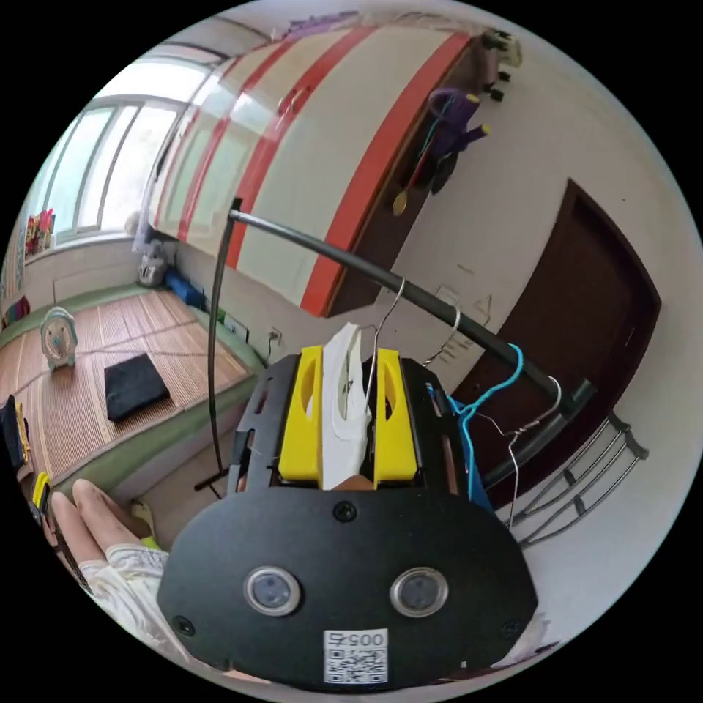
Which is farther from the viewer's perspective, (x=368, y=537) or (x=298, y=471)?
(x=298, y=471)

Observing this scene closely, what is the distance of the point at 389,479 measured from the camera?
0.198 ft

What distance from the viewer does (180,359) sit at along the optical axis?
94.8 cm

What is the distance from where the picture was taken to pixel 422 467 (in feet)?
0.199

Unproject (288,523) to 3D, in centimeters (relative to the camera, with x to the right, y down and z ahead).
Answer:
(-1.7, 4.3, 4.1)

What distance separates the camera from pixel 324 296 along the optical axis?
0.600 m

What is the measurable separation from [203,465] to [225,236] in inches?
52.96

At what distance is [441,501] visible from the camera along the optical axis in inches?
1.79

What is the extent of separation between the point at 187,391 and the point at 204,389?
94 mm

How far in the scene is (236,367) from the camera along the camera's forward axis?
1.137 metres

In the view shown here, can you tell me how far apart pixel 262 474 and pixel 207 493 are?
1.427 metres

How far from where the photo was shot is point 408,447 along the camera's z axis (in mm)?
67

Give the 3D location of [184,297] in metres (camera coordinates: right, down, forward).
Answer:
(-1.474, -0.504, 1.396)

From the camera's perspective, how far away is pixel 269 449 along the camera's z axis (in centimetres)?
6.4

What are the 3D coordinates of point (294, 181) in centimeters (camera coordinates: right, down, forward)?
(-19.2, -56.2, 50.7)

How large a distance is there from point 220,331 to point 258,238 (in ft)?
3.292

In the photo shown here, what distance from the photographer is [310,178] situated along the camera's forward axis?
19.72 inches

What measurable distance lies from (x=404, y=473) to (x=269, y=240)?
738 mm

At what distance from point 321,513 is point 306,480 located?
0.017m
